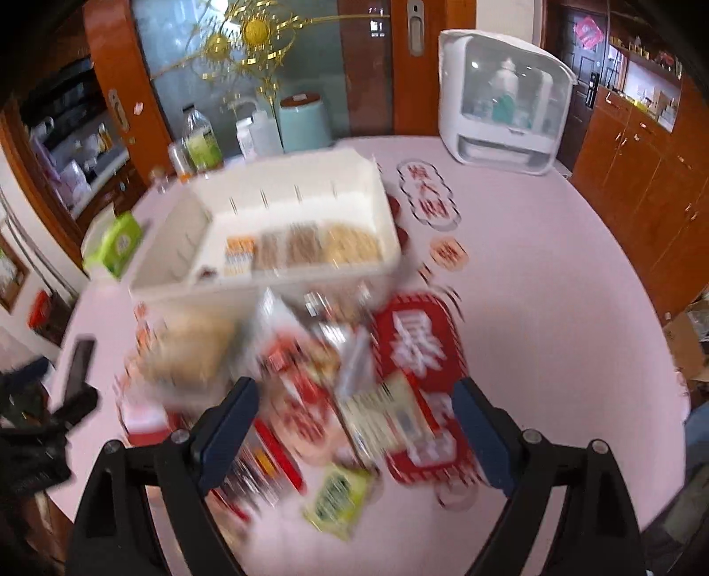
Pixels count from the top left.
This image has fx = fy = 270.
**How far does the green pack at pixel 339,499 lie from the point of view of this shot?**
18.3 cm

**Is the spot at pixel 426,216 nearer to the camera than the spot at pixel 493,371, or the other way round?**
The spot at pixel 493,371

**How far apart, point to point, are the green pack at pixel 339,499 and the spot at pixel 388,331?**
17.4 cm

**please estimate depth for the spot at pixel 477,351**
26.3 cm

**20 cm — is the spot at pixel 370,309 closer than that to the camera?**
No

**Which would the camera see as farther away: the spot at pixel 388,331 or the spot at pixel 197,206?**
The spot at pixel 197,206

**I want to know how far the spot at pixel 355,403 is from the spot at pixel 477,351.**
13.9 cm

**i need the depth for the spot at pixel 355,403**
22.8 cm

